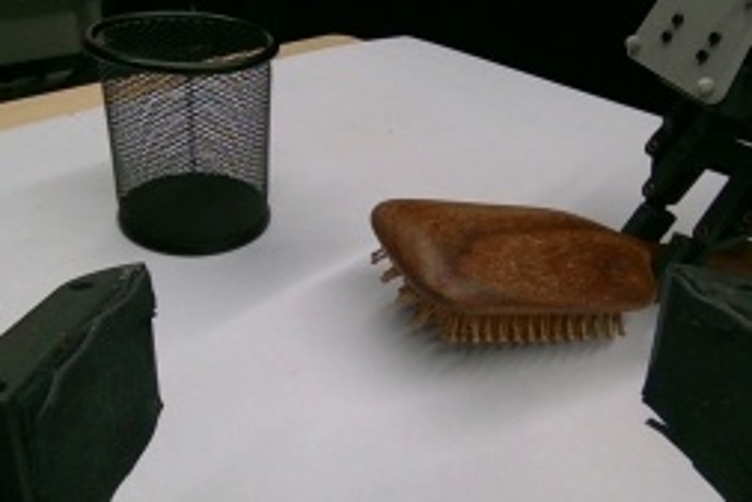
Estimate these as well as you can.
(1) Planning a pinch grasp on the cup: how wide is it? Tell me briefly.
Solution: I'd estimate 76mm.
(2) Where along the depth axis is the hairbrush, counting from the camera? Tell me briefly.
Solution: Roughly 282mm from the viewpoint.
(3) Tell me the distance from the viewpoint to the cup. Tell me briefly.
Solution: I'd estimate 293mm.
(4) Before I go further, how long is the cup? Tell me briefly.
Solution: Estimated 126mm.
